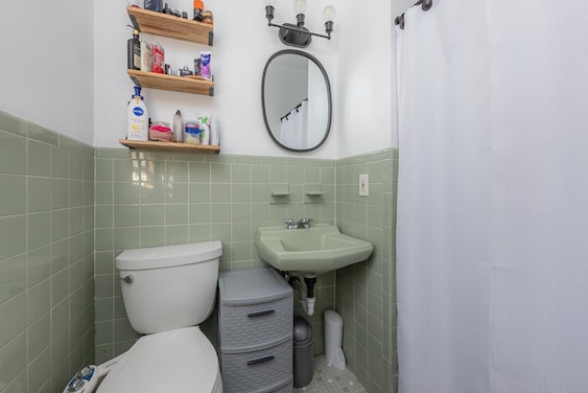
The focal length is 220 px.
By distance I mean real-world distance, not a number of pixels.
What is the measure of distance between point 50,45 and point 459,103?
1.50m

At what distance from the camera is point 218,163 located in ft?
4.23

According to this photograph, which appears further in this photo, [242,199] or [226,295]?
[242,199]

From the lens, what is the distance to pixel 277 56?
1.44 m

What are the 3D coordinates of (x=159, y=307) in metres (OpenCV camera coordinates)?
(-0.61, 0.51, 0.98)

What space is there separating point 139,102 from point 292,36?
978 millimetres

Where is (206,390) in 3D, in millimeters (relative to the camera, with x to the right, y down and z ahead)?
(-289, 635, 706)

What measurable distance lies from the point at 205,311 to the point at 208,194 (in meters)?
0.62

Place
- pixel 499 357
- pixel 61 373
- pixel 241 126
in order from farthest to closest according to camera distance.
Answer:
pixel 241 126 → pixel 61 373 → pixel 499 357

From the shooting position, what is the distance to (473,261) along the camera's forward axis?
0.77 metres

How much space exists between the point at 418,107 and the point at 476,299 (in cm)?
76

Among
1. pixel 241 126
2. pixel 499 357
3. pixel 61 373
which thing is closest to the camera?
pixel 499 357

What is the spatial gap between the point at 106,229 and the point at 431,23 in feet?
5.71

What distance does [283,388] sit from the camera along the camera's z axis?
1.05m

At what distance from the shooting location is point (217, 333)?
4.19 feet

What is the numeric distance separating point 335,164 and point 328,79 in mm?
576

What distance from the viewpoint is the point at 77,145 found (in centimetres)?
95

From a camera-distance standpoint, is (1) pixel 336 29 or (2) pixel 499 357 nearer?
(2) pixel 499 357

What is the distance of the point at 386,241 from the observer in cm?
110

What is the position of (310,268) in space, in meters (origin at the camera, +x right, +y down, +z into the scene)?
(0.07, 0.33, 1.01)

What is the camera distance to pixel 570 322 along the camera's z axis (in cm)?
56

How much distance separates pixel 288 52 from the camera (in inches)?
57.5

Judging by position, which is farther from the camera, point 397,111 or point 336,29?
point 336,29
